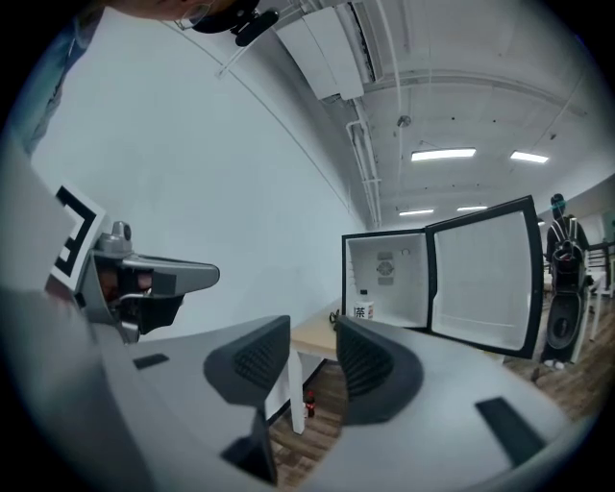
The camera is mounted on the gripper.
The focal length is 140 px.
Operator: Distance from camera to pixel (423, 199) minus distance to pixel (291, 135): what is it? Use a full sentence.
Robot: The depth gap between pixel (291, 135) and the farther pixel (423, 199) is 3.033 m.
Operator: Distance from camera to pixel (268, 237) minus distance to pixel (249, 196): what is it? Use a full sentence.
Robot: The depth gap between pixel (249, 196) and the farther pixel (268, 237) is 0.116 m.
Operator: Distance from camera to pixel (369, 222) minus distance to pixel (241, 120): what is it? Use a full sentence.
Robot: The depth gap between pixel (241, 120) and the farther pixel (369, 222) is 4.313 m.
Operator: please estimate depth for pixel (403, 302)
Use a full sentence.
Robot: The camera sees pixel (403, 302) at a depth of 0.707 m.
